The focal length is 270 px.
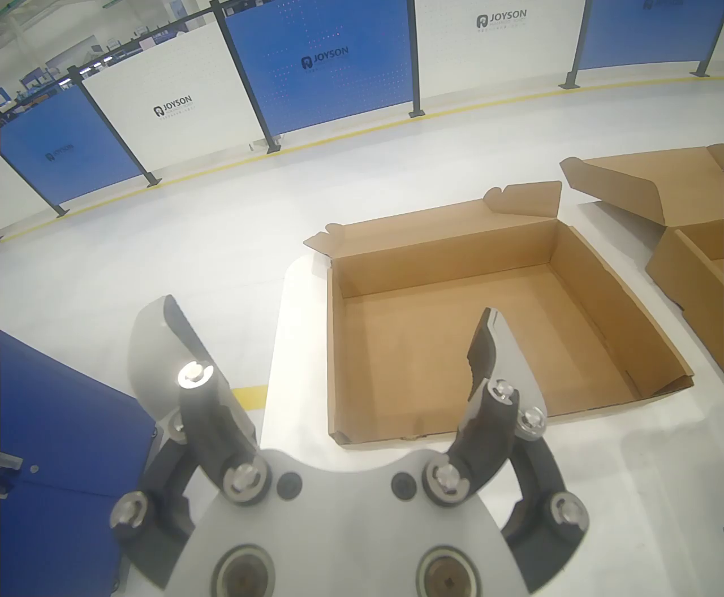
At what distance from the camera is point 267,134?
2804mm

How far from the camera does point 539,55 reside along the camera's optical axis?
2.258 meters

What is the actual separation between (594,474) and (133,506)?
337 mm

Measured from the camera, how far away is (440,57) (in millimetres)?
2310

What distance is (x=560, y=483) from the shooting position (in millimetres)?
67

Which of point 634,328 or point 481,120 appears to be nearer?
point 634,328

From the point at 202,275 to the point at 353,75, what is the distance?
7.357 feet

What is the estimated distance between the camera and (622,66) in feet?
7.519

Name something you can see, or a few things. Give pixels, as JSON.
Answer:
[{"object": "blue panel", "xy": [57, 441]}]

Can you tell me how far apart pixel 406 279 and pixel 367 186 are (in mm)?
1843

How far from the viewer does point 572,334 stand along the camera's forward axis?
0.307 m

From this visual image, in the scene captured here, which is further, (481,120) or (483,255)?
(481,120)

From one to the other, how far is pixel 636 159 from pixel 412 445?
63.2 cm

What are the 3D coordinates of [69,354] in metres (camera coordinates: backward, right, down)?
(-1.565, -1.752, 0.355)

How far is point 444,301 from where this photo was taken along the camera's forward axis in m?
0.376

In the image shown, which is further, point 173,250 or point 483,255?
point 173,250

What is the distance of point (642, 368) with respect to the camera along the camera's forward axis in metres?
0.247

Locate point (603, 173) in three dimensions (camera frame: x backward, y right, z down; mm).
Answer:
(-399, 398, -196)
